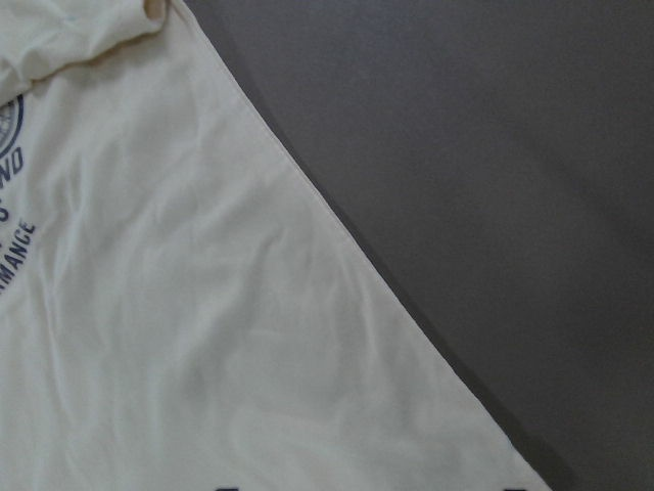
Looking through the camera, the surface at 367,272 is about 20 cm away.
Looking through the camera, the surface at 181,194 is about 22 cm away.
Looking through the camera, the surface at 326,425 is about 20 cm away.
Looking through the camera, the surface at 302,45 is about 21 cm away.
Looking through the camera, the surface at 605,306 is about 18 cm away.
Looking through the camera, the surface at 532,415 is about 18 cm away.
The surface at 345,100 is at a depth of 21 cm.
